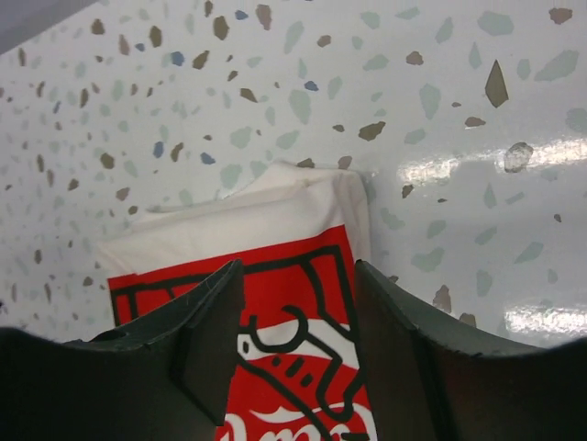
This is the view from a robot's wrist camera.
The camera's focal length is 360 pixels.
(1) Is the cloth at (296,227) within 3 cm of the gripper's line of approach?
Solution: No
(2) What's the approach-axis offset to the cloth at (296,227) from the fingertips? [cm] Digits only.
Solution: 7.0
